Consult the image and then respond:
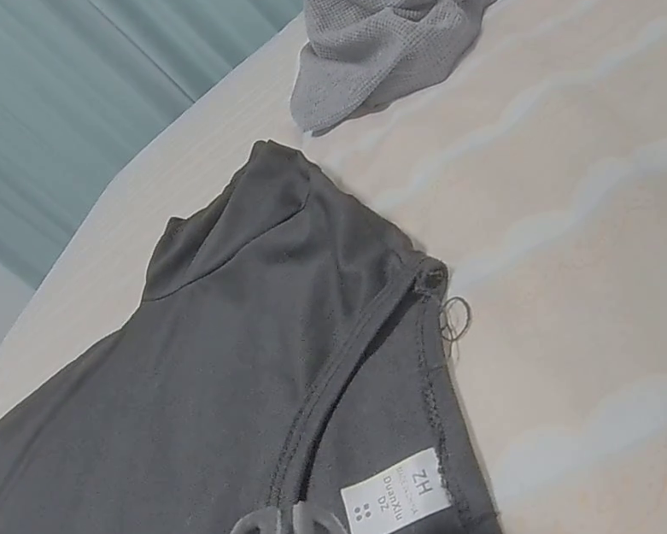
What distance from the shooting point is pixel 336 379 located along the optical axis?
0.164 m

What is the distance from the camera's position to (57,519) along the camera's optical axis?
0.214 metres

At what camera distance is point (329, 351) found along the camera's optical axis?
0.177 meters

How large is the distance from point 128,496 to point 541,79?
304 millimetres

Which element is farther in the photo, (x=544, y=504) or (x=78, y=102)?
(x=78, y=102)

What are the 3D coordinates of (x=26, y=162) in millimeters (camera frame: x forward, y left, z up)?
(1716, 1406, 501)

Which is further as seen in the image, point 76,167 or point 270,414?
point 76,167

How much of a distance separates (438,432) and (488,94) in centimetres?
19.2

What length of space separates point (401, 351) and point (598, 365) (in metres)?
0.067

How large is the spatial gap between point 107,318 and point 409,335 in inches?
13.63

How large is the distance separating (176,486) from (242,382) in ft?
0.188

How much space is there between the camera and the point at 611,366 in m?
0.111

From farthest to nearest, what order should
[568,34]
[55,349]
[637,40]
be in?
[55,349] > [568,34] > [637,40]

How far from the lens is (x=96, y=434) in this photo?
0.255 metres

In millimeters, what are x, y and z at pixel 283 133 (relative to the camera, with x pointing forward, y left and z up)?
(416, 47, 129)

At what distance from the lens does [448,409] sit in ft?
0.438

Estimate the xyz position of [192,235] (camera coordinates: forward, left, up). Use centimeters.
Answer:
(35.0, 11.5, 2.7)

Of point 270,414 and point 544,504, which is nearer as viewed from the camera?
point 544,504

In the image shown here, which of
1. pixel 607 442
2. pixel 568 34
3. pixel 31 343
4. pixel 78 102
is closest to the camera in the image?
pixel 607 442

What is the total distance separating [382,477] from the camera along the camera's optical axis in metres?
0.128

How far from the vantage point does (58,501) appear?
0.227 meters

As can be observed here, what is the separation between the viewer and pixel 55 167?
1.738 meters

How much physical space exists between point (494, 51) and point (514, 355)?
221 mm
